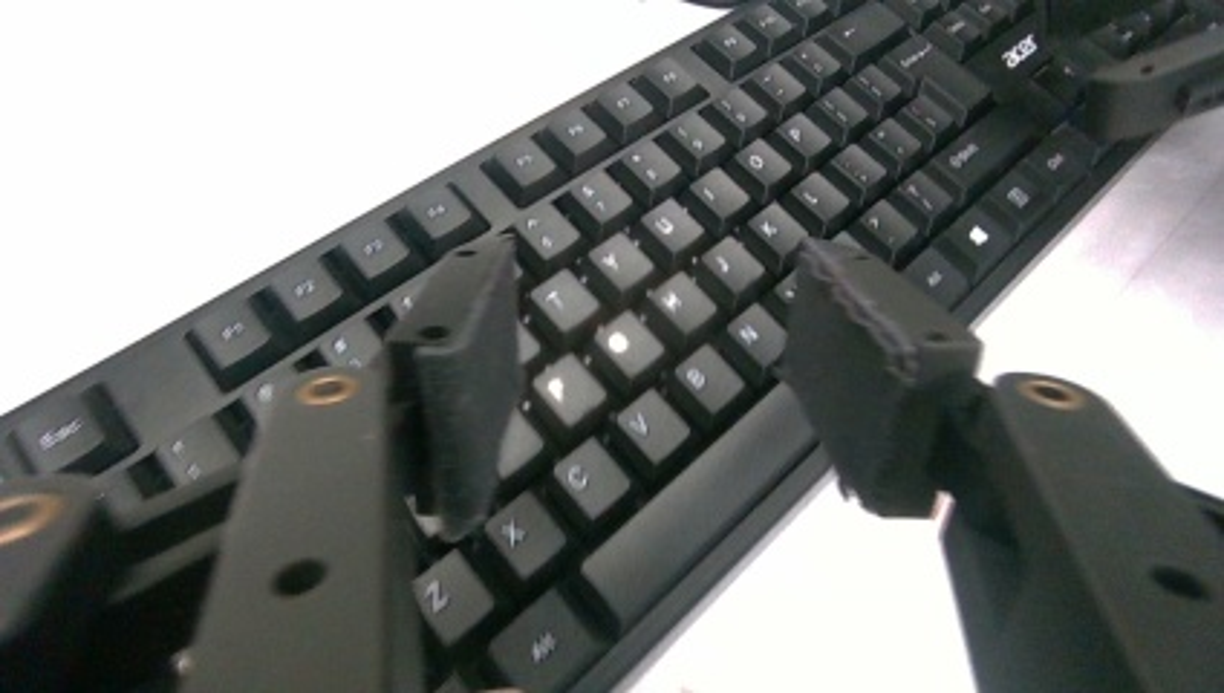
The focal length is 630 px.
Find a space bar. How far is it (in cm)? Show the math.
Position in the image: (645, 558)
Edges: (675, 480), (724, 532)
Size in pixels = sqrt((724 - 675)^2 + (532 - 480)^2) = 71 px
True size ≈ 1.6 cm
Distance = focal length * true size / size in pixels = 630 * 1.6 / 71 = 14.2 cm
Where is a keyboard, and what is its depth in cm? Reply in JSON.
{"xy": [812, 122], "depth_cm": 19.8}
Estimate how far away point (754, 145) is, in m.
0.186
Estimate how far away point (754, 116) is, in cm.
19.0
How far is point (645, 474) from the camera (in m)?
0.144
